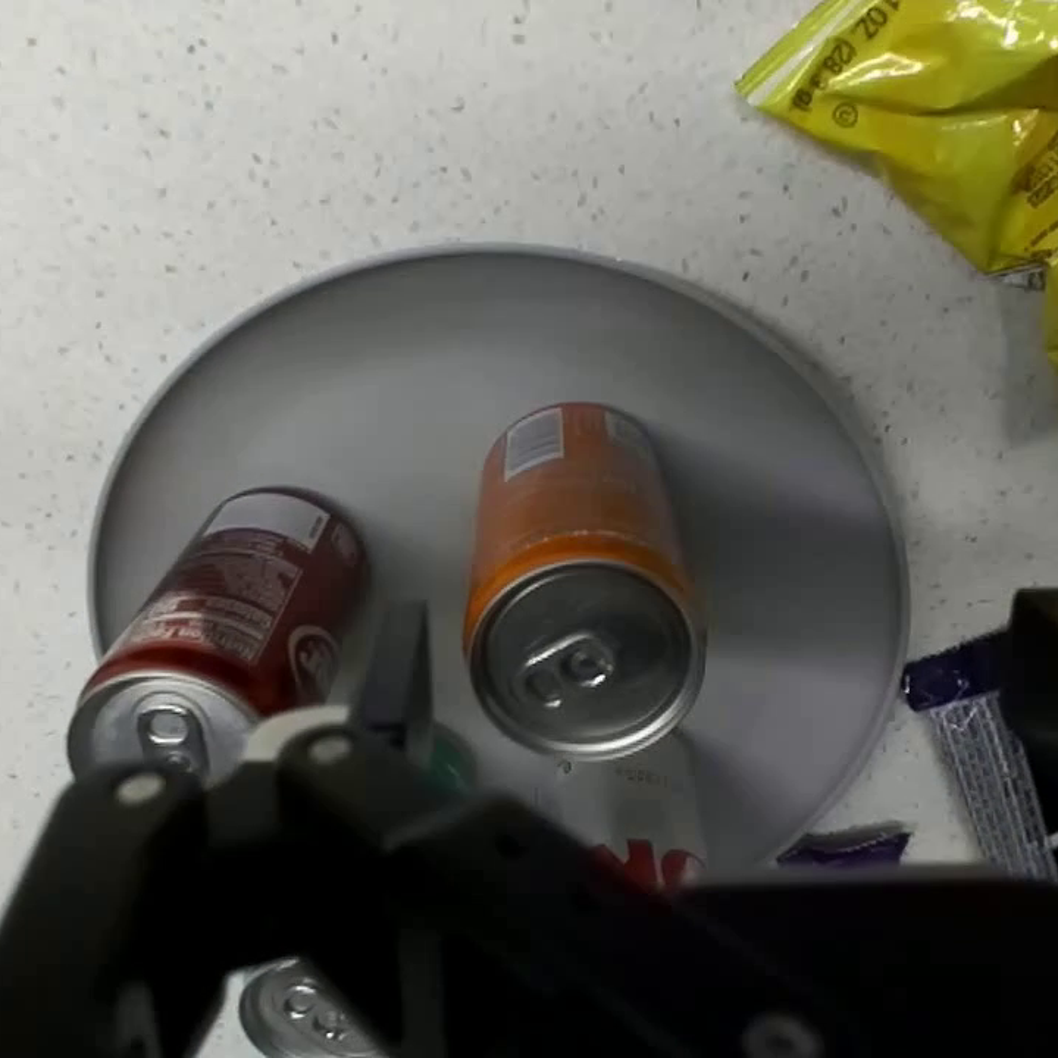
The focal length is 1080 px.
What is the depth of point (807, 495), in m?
0.332
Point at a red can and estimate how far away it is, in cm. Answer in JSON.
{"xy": [222, 656], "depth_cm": 26.0}
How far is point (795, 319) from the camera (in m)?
0.312
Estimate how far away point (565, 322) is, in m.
0.311
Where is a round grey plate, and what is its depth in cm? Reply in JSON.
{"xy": [347, 398], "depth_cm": 32.5}
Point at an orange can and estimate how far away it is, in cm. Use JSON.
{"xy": [582, 637], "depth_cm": 23.7}
